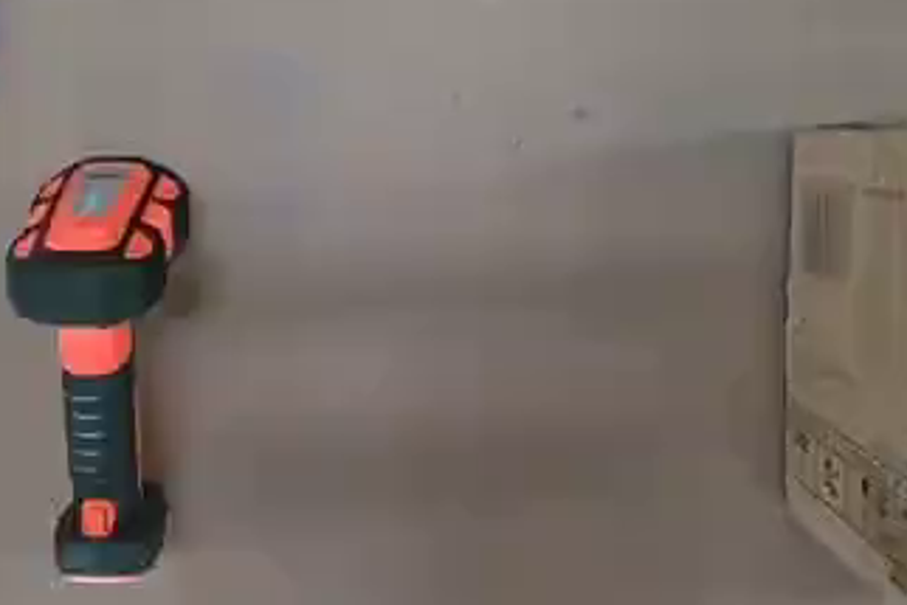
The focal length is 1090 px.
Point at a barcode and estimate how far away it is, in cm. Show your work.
Position in the image: (829, 204)
Edges: (823, 276), (828, 181)
Apparent span = √((828 − 823)² + (276 − 181)²) = 95 px
Physical span ≈ 4.4 cm
Distance = focal length × physical span ÷ apparent span = 1090 × 4.4 ÷ 95 = 50.5 cm
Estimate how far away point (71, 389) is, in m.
0.49
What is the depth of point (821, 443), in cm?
51.2
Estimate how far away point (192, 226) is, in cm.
54.8
